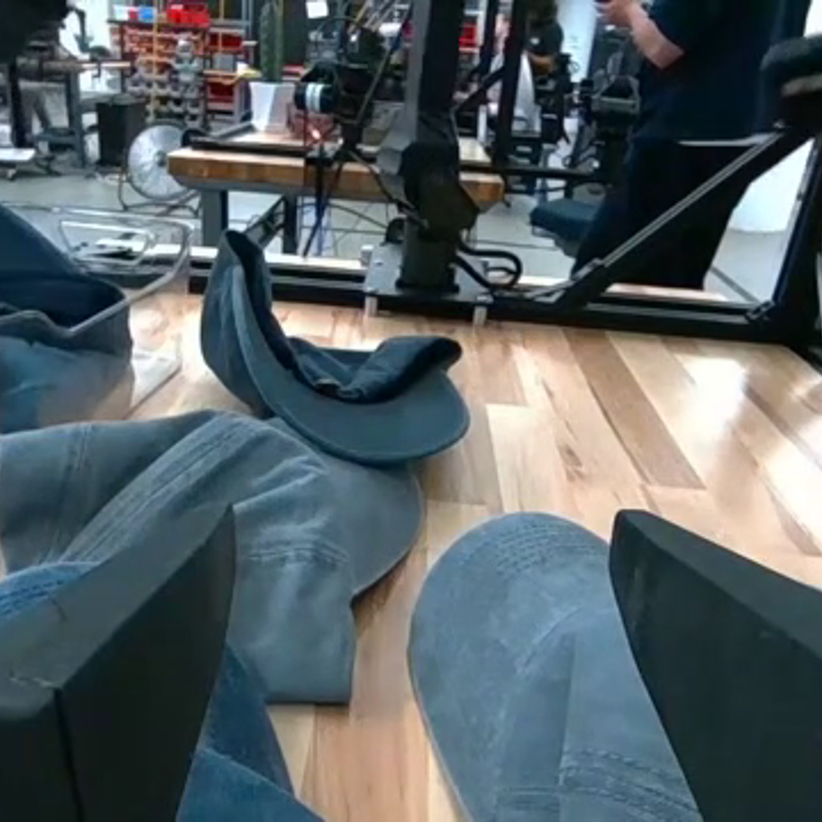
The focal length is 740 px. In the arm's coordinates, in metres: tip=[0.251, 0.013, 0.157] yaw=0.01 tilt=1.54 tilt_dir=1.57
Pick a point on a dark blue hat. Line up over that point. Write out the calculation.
Dark blue hat: at (371, 403)
Where the gripper would land: below the image
Gap right in the image ≈ -0.004 m
Gap up in the image ≈ 0.361 m
Image right, in the arm's axes = (cos(yaw), sin(yaw)) = (cos(0.01), sin(0.01)) = (1.000, 0.010)
Image up, in the arm's axes = (-sin(yaw), cos(yaw)) = (-0.010, 1.000)
Move = gap right · image right + gap up · image up = -0.004 · (1.000, 0.010) + 0.361 · (-0.010, 1.000) = (-0.008, 0.361) m
Target = tip + move = (0.251, 0.013) + (-0.008, 0.361) = (0.243, 0.374) m
Length of the move = √((-0.008)² + 0.361²) = 0.361 m
Lined up before the move (within 0.02 m)? 0.361 ≥ 0.02, so no
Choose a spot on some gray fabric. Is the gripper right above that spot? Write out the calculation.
Gray fabric: at (553, 745)
Where the gripper would land: below the image
Gap right in the image ≈ 0.048 m
Gap up in the image ≈ 0.065 m
Image right, in the arm's axes = (cos(yaw), sin(yaw)) = (cos(0.01), sin(0.01)) = (1.000, 0.010)
Image up, in the arm's axes = (-sin(yaw), cos(yaw)) = (-0.010, 1.000)
Move = gap right · image right + gap up · image up = 0.048 · (1.000, 0.010) + 0.065 · (-0.010, 1.000) = (0.047, 0.065) m
Target = tip + move = (0.251, 0.013) + (0.047, 0.065) = (0.298, 0.078) m
Length of the move = √(0.047² + 0.065²) = 0.080 m
Lined up (within 0.02 m)? 0.080 ≥ 0.02, so no
